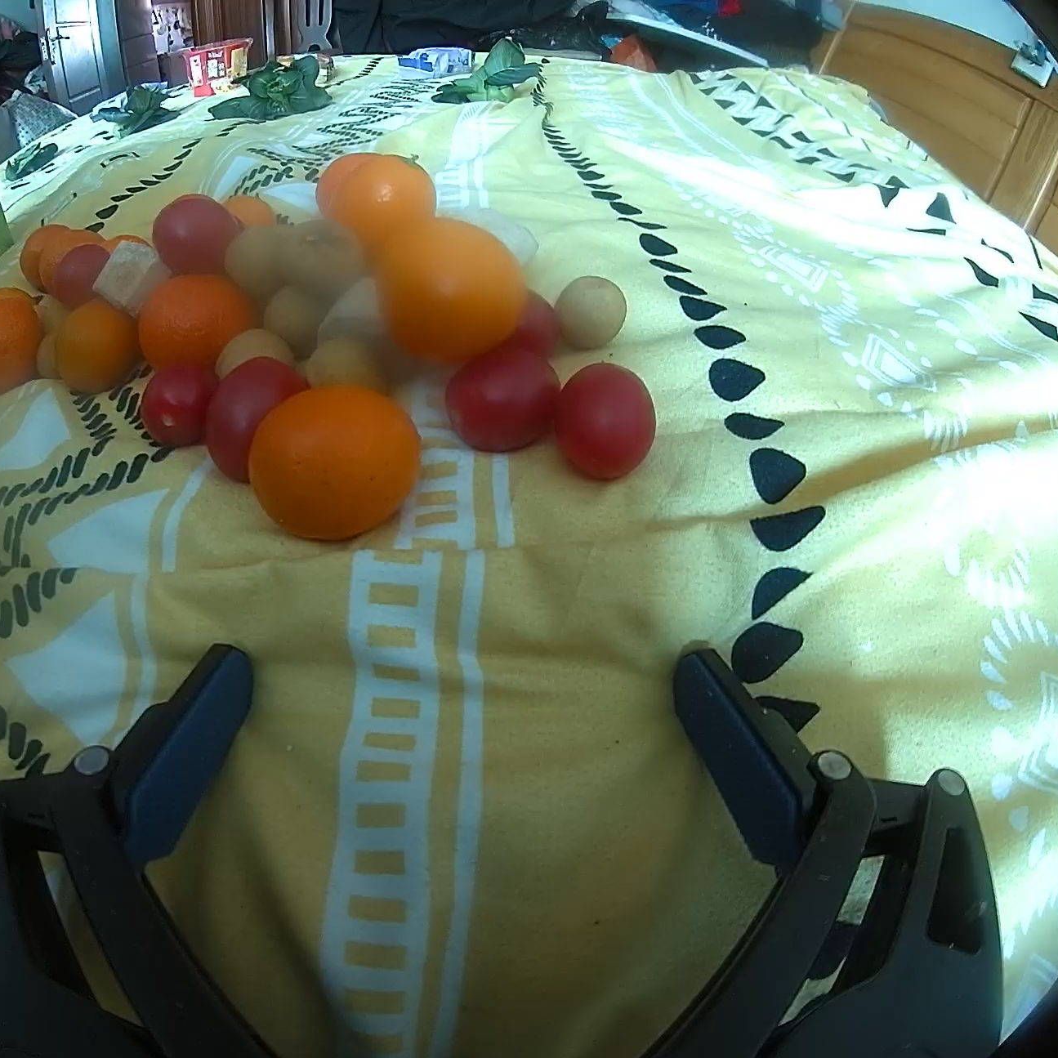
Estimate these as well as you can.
Question: Going by the picture, should the orange @ <337, 455> be shifted left or right to make it less off-centre?
Answer: right

Question: Suppose the picture is spun 180°: on which side of the smooth red tomato @ <605, 421> does the orange @ <337, 455> land, left or right?
Answer: right

